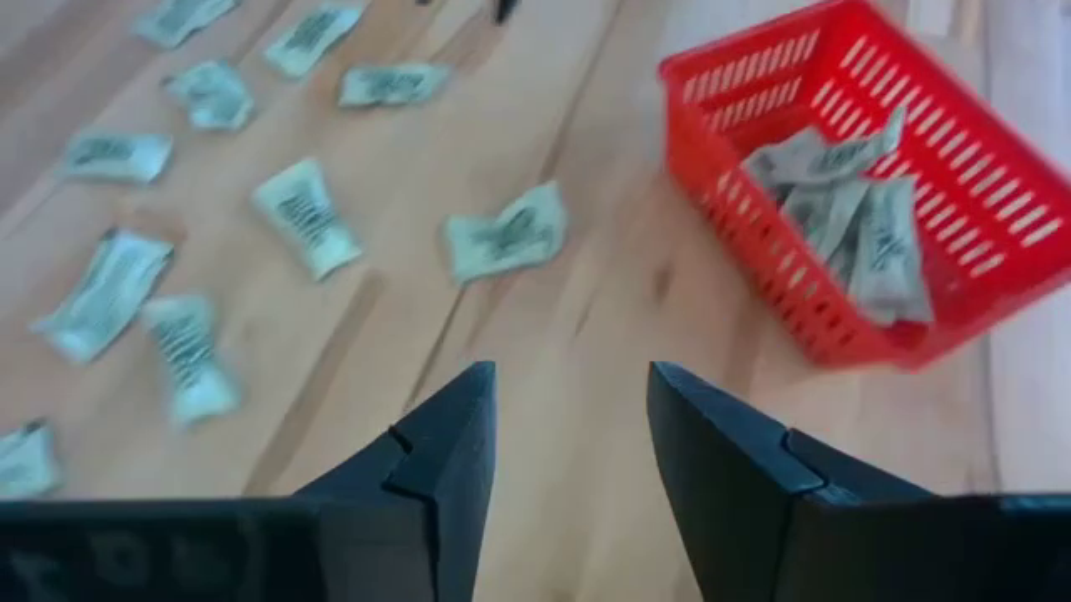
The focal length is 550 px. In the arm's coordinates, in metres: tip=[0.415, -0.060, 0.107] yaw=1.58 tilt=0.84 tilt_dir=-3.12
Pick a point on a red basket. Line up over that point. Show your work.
Red basket: at (820, 69)
Going straight down, the gripper lands at: (563, 482)
Gap right in the picture ≈ 0.132 m
Gap up in the picture ≈ 0.191 m
Picture right, in the arm's axes = (cos(yaw), sin(yaw)) = (cos(1.58), sin(1.58)) = (-0.009, 1.000)
Picture up, in the arm's axes = (-sin(yaw), cos(yaw)) = (-1.000, -0.009)
Move = gap right · picture right + gap up · picture up = 0.132 · (-0.009, 1.000) + 0.191 · (-1.000, -0.009) = (-0.192, 0.130) m
New position = tip + move = (0.415, -0.060) + (-0.192, 0.130) = (0.223, 0.070) m
Length of the move = √((-0.192)² + 0.130²) = 0.232 m
Lined up before moving (within 0.02 m)? 0.232 ≥ 0.02, so no
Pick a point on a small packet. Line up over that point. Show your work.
Small packet: at (292, 199)
Going straight down, the gripper lands at: (563, 482)
Gap right in the picture ≈ -0.123 m
Gap up in the picture ≈ 0.123 m
Picture right, in the arm's axes = (cos(yaw), sin(yaw)) = (cos(1.58), sin(1.58)) = (-0.009, 1.000)
Picture up, in the arm's axes = (-sin(yaw), cos(yaw)) = (-1.000, -0.009)
Move = gap right · picture right + gap up · picture up = -0.123 · (-0.009, 1.000) + 0.123 · (-1.000, -0.009) = (-0.122, -0.124) m
New position = tip + move = (0.415, -0.060) + (-0.122, -0.124) = (0.293, -0.184) m
Length of the move = √((-0.122)² + (-0.124)²) = 0.174 m
Lined up before moving (within 0.02 m)? 0.174 ≥ 0.02, so no
